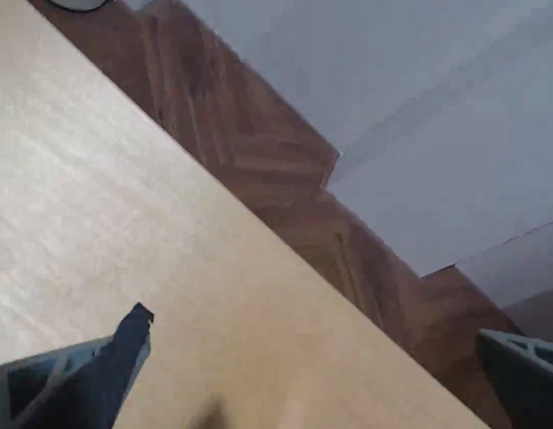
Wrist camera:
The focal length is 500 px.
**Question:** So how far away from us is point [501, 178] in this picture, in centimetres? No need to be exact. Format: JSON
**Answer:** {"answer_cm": 137}

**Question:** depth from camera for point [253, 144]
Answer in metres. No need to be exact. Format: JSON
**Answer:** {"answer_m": 1.51}

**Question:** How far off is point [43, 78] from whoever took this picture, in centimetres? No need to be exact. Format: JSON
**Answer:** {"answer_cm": 31}

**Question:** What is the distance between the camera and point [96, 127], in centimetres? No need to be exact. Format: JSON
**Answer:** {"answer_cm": 32}

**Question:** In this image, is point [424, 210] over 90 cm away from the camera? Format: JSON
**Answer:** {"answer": true}

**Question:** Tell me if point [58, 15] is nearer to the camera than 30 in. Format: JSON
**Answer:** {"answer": false}

